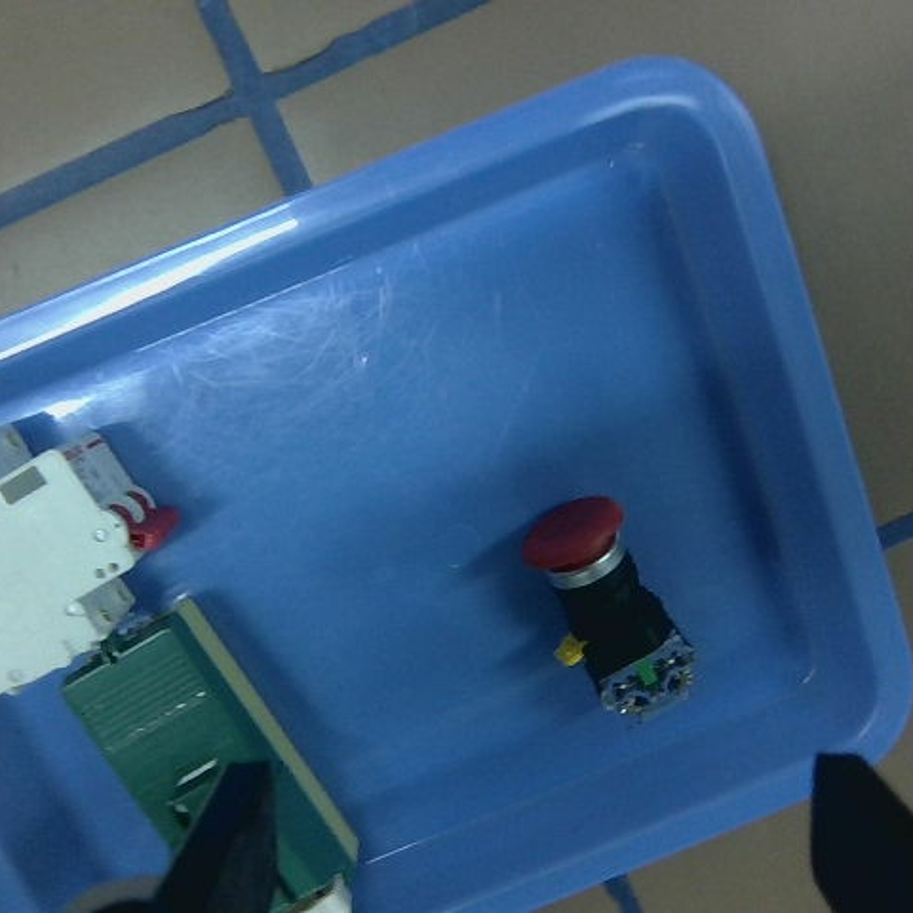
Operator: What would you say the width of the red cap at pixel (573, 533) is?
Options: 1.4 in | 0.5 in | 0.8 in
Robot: 1.4 in
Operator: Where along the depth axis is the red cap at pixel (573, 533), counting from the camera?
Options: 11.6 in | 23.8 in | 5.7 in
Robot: 11.6 in
